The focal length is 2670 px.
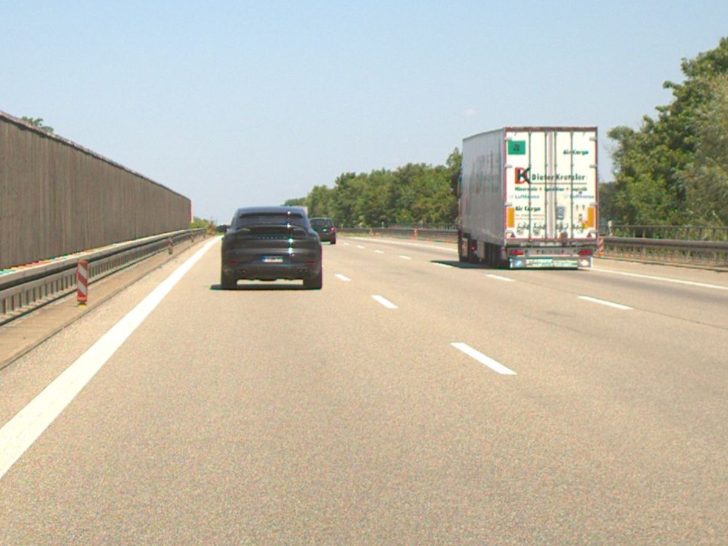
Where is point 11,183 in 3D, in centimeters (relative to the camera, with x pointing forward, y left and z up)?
(4621, 612, 153)

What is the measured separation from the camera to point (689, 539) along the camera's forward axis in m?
12.9

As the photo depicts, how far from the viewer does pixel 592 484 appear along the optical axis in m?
15.4

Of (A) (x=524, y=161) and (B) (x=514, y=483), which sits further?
(A) (x=524, y=161)

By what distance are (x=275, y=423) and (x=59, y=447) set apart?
94.8 inches

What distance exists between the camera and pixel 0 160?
44861mm

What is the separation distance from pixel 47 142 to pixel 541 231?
22122 millimetres

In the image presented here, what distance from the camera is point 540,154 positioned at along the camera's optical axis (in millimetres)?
72826

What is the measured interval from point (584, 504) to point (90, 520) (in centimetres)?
278

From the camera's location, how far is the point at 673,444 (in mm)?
18182

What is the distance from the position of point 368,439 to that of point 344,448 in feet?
2.23

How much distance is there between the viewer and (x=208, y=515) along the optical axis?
13.5 meters

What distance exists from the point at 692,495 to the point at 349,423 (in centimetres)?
515

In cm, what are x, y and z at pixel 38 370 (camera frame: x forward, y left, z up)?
(2597, 317, -94)

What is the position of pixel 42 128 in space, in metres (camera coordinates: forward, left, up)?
(53.16, 6.42, 2.87)

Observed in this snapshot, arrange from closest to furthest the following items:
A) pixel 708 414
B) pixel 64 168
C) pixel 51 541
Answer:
pixel 51 541 < pixel 708 414 < pixel 64 168

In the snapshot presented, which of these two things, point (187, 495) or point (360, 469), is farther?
point (360, 469)

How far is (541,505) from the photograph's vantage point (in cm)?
1430

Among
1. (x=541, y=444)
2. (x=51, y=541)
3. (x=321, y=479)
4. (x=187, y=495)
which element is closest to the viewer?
(x=51, y=541)

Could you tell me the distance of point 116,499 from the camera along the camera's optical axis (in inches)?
567

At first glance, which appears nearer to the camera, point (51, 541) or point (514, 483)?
point (51, 541)

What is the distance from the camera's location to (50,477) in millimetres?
15401

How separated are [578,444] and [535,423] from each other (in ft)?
5.47
